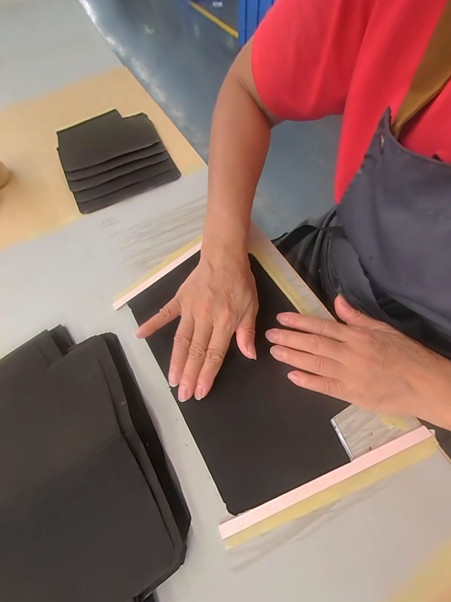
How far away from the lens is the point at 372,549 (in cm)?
20.1

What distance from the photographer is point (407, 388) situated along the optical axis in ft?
0.701

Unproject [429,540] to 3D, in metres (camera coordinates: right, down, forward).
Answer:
(0.174, 0.204, 0.200)

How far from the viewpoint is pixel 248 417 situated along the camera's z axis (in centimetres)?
36.1

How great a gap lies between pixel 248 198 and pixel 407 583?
1.270 feet

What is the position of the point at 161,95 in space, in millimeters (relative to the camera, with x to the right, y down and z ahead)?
(-525, -1680, 1923)

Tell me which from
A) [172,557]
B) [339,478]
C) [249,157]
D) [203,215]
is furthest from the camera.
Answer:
[203,215]

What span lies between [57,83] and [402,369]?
1.243m

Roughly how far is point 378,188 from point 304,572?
333 millimetres

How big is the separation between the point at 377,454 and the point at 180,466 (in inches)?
7.53

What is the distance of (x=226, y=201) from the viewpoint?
27.9cm

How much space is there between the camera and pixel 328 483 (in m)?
0.218

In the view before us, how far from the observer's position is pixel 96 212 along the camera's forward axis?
0.365m

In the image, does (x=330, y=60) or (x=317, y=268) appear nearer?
(x=330, y=60)

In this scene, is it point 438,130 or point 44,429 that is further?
point 44,429

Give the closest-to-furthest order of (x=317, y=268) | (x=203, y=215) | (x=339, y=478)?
(x=339, y=478) → (x=203, y=215) → (x=317, y=268)

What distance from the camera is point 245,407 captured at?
37.1 centimetres

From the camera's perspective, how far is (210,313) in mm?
252

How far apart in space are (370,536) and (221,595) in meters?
0.135

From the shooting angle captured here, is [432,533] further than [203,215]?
No

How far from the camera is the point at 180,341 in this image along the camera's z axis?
25.5 cm

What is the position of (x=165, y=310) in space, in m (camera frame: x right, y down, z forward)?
(-0.068, 0.011, 0.265)

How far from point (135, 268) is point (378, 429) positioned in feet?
1.120
